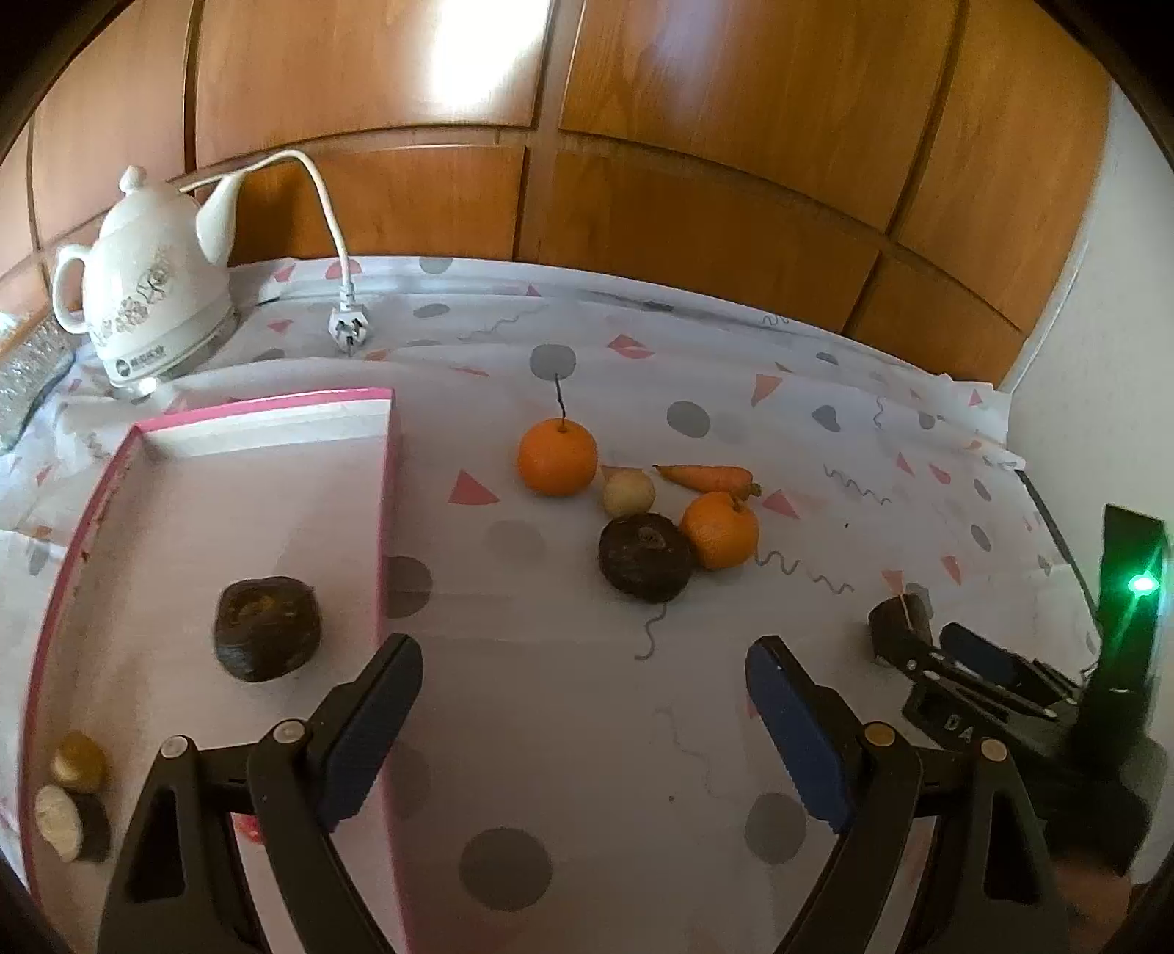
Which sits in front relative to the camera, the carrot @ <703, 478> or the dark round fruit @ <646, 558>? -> The dark round fruit is closest.
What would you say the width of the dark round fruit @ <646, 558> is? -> That'd be about 1.7 in.
